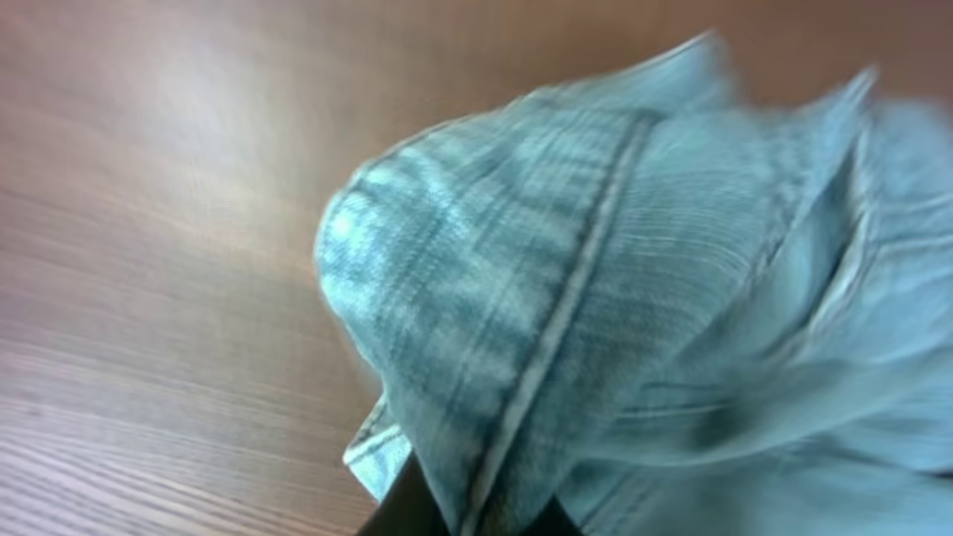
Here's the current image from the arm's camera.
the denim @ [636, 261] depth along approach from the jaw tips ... 16.7 cm
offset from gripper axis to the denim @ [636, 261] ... Right: 8.6 cm, down: 3.9 cm
